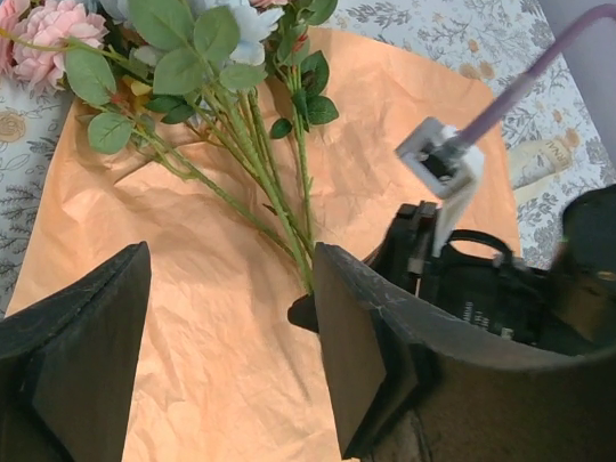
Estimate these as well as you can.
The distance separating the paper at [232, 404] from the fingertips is 10.9 in.
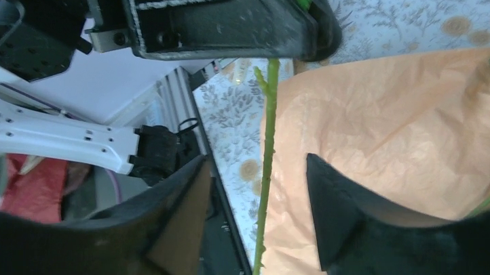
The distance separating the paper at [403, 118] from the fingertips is 12.8 in.
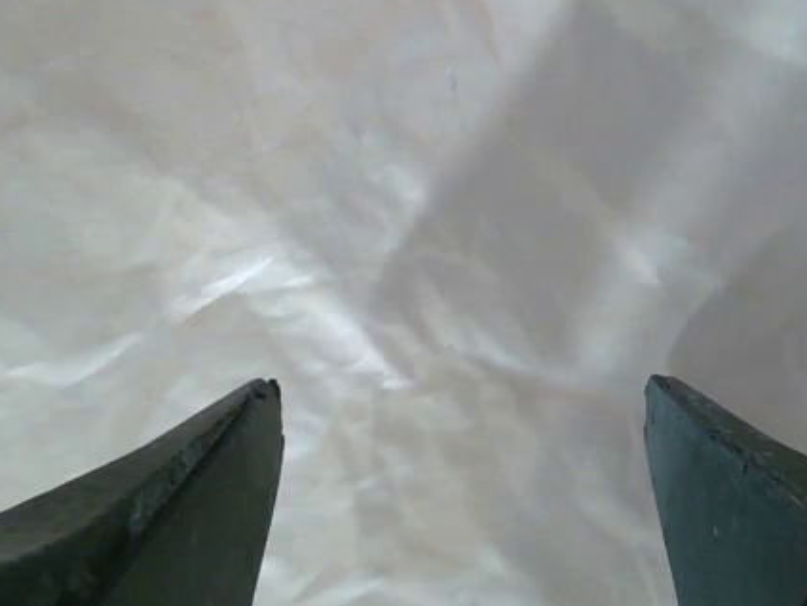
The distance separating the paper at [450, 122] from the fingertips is 2.6 in.
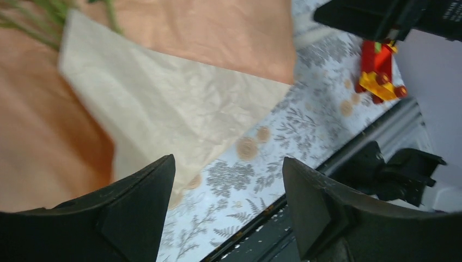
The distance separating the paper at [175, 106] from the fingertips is 8.8 in.
